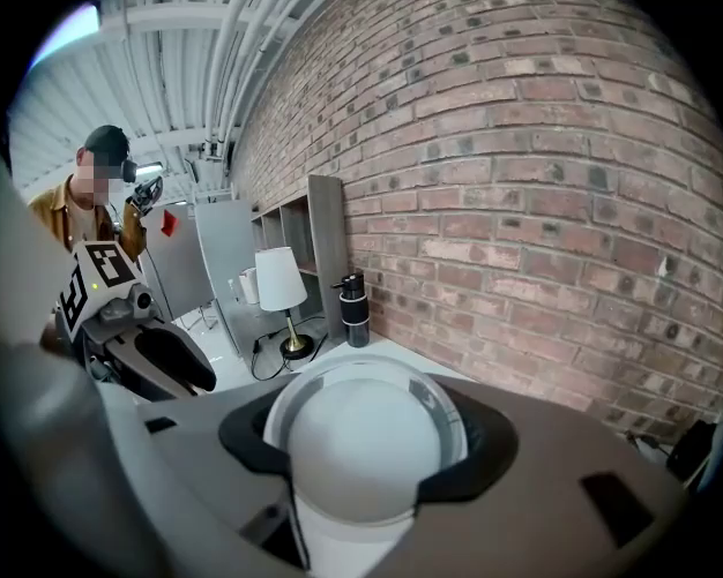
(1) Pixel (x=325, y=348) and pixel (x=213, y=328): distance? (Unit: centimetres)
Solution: 260.1
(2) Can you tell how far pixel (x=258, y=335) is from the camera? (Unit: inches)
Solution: 28.6
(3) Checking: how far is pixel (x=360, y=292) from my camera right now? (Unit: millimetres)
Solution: 541
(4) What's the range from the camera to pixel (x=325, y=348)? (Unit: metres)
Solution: 0.639
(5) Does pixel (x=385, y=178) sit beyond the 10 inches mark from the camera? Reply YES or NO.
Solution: YES
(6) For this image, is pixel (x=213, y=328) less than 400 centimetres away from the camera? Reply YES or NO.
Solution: YES
